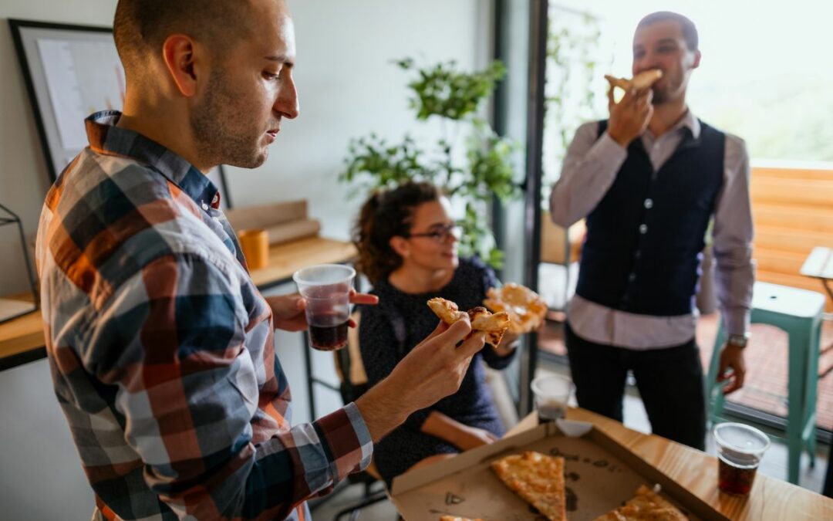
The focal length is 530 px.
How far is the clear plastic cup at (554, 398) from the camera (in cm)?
136.1
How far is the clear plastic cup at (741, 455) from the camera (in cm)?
110.0
